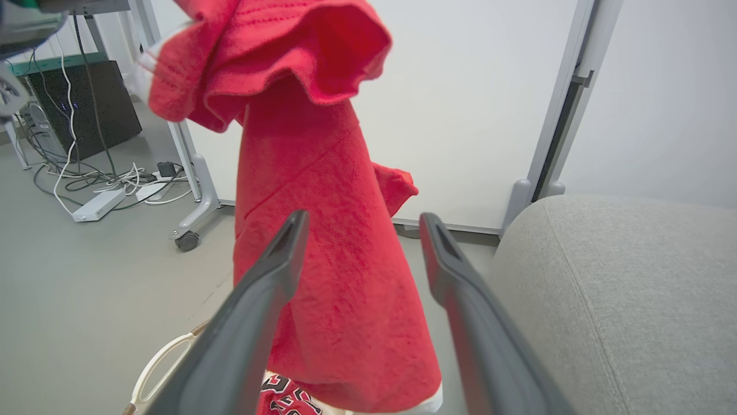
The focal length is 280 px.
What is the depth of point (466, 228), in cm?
81.7
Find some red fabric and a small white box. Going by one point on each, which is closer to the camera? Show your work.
Red fabric: pixel (277, 58), depth ≈ 8.9 cm
Small white box: pixel (106, 200), depth ≈ 108.1 cm
Comparison: 8.9 < 108.1
Closer to the camera: red fabric
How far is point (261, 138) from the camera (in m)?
0.119
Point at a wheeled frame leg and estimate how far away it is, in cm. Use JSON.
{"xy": [182, 235], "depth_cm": 83.1}
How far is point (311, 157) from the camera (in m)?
0.121
